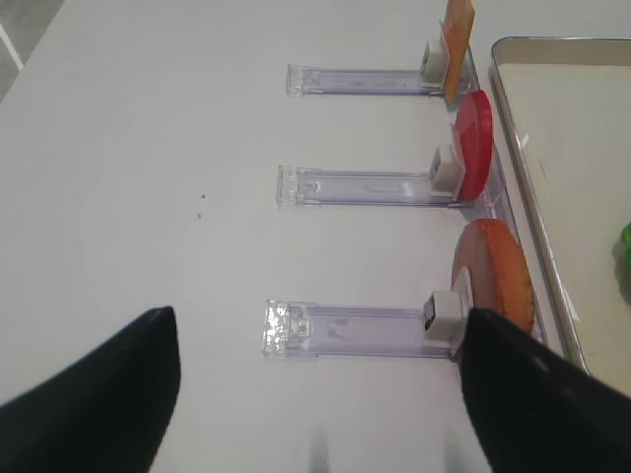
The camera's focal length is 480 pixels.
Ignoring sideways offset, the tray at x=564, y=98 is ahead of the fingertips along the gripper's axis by 349 mm.
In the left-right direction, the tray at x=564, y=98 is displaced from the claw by 229 mm right.
